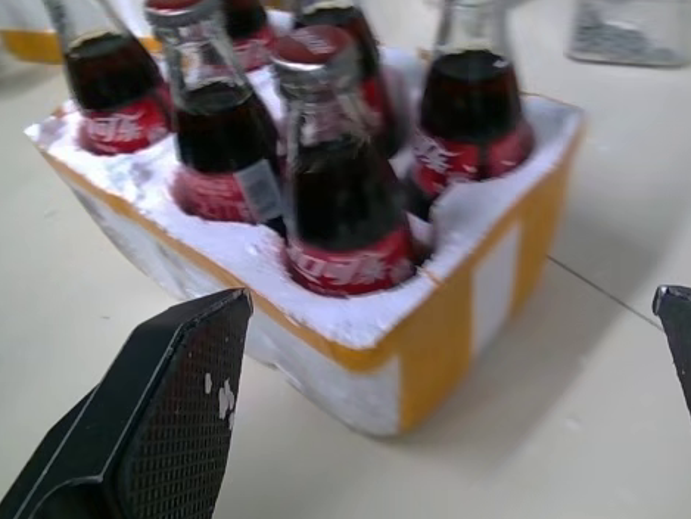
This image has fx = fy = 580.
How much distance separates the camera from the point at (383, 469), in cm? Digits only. 27.7
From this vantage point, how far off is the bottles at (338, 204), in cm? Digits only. 20.7
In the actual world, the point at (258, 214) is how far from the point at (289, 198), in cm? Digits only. 5.9
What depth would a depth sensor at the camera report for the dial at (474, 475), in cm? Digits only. No dial in view.
